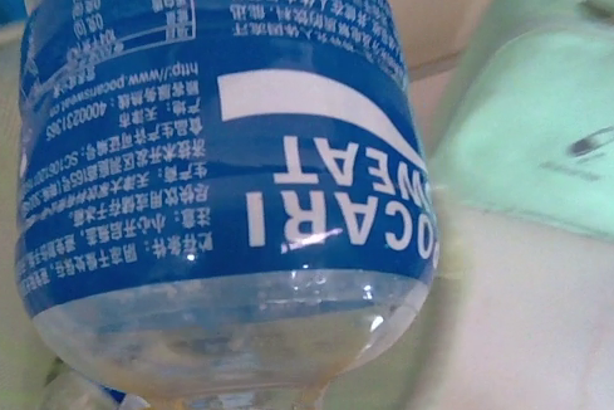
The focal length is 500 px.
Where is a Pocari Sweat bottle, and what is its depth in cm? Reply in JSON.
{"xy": [216, 196], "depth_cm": 6.0}
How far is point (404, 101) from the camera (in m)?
0.079
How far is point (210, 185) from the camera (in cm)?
6.1
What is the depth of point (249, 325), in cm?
6.2
